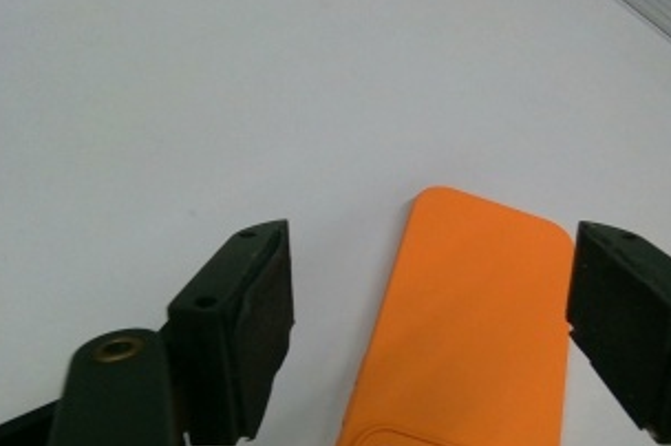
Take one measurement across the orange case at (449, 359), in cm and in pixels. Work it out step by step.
Physical size ≈ 7.5 cm
Edge pixels: (368, 352), (564, 370)
Size in pixels = sqrt((564 - 368)^2 + (370 - 352)^2) = 197 px
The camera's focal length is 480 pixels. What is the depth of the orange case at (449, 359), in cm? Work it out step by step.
Distance from the camera = focal length * physical size / size in pixels = 480 * 7.5 / 197 = 18.3 cm
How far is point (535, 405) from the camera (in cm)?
17.5
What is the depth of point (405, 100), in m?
0.250
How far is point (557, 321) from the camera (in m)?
0.193
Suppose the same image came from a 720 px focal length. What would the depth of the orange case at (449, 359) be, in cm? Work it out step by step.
Distance from the camera = focal length * physical size / size in pixels = 720 * 7.5 / 197 = 27.4 cm
